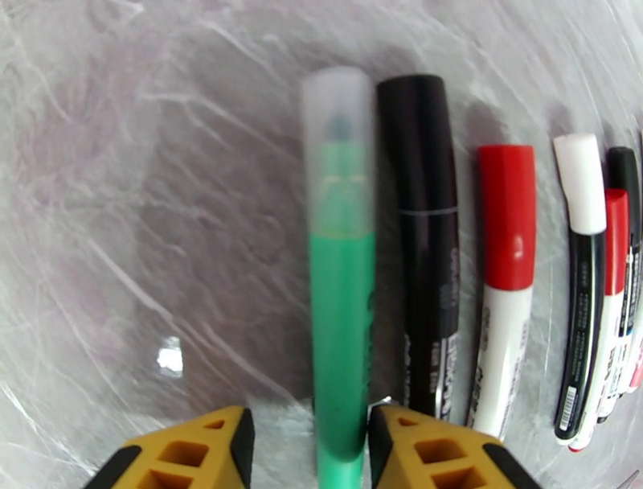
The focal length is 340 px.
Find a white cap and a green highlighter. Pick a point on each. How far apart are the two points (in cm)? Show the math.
White cap: at (577, 149), depth ≈ 7.4 cm
Green highlighter: at (337, 94), depth ≈ 6.7 cm
Gap in the image plane ≈ 7.6 cm
Depth gap = 7.4 - 6.7 = 0.7 cm
Distance = √(gap in the image plane² + depth gap²) = √(7.6² + 0.7²) = 7.6 cm
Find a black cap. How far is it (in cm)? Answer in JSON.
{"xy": [411, 102], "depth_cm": 6.4}
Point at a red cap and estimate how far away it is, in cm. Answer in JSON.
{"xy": [507, 169], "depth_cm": 6.9}
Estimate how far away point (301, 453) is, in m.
0.10
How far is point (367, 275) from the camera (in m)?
0.07
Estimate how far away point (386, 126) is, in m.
0.07
